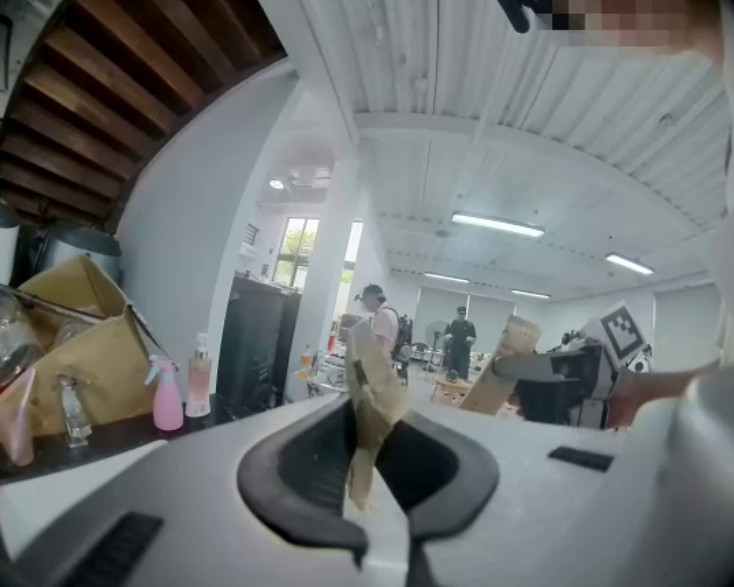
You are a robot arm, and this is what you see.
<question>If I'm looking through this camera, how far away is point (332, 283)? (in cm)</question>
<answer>167.8</answer>
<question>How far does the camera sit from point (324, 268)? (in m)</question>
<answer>1.679</answer>
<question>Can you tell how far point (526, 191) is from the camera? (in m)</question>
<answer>2.032</answer>
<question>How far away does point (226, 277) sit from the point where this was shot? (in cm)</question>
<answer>86.5</answer>
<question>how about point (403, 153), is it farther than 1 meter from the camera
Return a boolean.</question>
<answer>true</answer>
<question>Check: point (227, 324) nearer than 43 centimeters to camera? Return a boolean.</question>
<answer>false</answer>
